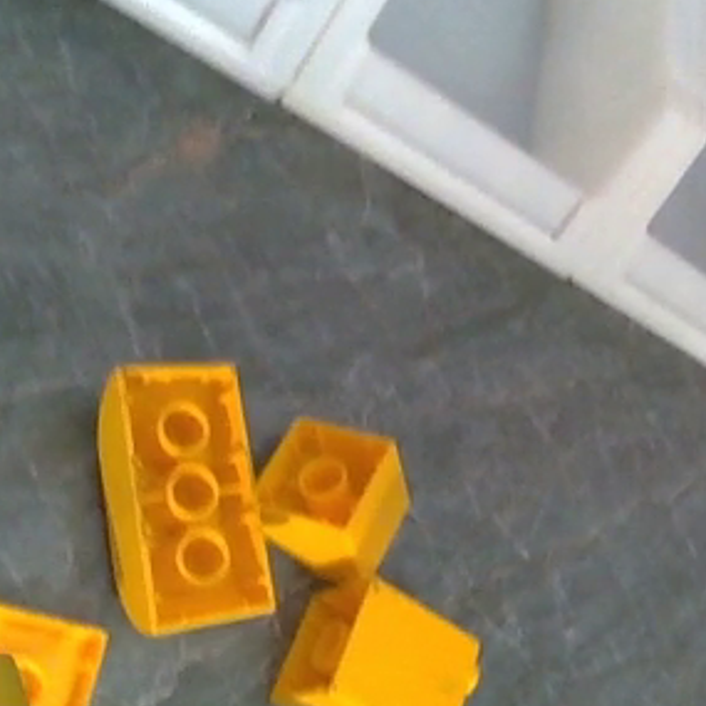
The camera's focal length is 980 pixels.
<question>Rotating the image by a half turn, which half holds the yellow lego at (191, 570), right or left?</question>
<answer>right</answer>
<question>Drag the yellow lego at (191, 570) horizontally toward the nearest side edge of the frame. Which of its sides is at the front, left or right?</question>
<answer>left</answer>
